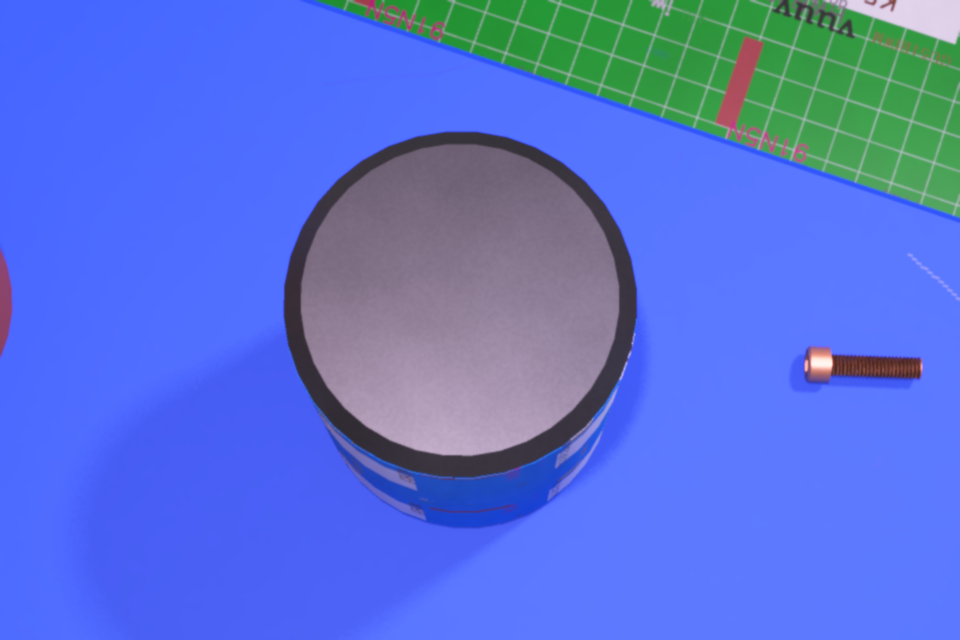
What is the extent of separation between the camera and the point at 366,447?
0.429 meters

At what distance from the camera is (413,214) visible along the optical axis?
435mm

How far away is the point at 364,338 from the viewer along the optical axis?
0.430m

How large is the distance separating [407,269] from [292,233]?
0.121m

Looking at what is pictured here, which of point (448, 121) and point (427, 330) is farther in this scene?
point (448, 121)

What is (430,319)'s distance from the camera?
43.1 cm

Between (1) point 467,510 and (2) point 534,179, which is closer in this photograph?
(2) point 534,179

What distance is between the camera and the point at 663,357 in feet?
1.774

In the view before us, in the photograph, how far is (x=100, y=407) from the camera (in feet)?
1.768

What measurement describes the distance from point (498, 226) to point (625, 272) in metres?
0.028

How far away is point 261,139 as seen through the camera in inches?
21.77

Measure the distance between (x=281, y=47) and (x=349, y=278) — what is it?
143mm

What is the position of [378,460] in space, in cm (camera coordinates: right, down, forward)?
(-2.1, 2.9, 43.3)

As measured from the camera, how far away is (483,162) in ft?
1.435

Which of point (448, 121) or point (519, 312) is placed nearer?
point (519, 312)

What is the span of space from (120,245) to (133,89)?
4.3 cm

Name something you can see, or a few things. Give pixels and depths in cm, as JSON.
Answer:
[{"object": "can", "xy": [461, 324], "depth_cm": 43.1}]

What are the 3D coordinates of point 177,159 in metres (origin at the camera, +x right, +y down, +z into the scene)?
(-0.080, -0.042, 0.552)
